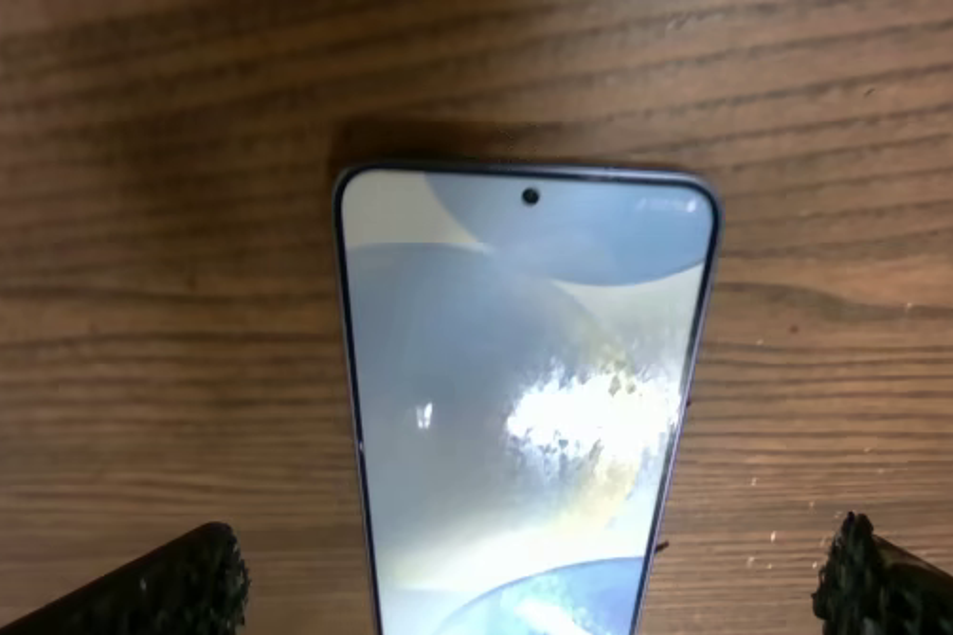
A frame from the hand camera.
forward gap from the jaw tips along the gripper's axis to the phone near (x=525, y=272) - 4.7 cm
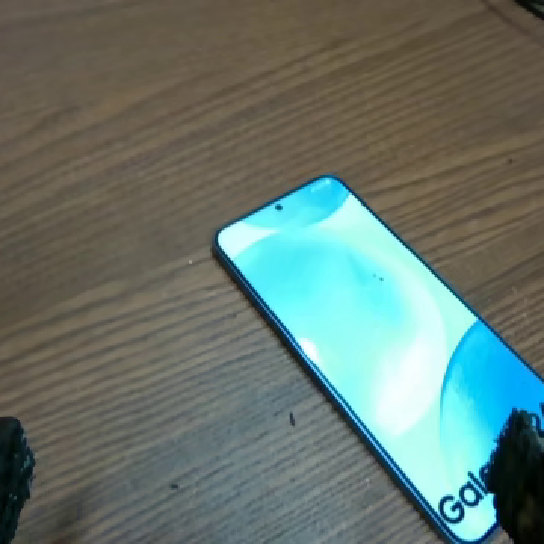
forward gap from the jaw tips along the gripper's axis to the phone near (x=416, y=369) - 8.6 cm
